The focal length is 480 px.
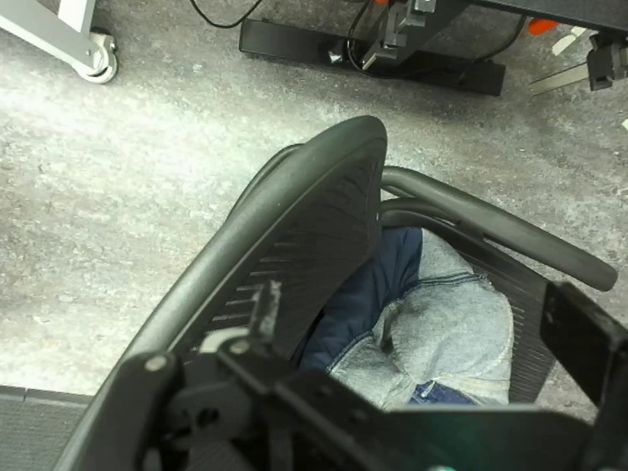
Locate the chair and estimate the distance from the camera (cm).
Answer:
(327,235), 35.3 cm

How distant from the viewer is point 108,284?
1.247 metres

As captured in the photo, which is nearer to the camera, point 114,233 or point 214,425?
point 214,425

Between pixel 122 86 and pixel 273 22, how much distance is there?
1.321 ft

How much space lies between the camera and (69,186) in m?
1.208

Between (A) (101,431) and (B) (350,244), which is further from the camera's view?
(B) (350,244)

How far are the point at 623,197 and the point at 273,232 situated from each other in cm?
132.8

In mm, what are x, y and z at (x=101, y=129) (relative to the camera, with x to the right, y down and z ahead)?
(-525, -262, 1195)

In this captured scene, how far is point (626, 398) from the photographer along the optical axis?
0.290 feet

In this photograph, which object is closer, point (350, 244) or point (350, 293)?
point (350, 244)

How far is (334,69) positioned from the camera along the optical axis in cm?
119.5

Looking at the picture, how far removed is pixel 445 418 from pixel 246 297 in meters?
0.203

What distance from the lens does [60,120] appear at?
1.185 metres

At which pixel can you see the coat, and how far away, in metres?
(444,320), 0.629 metres

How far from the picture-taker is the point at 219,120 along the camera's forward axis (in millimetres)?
1209

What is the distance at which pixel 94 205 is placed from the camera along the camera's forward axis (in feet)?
3.998

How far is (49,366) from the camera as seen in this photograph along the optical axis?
4.157 feet

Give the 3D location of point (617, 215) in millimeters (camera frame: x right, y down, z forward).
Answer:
(812, -53, 1280)

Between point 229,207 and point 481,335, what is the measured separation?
76.8 centimetres
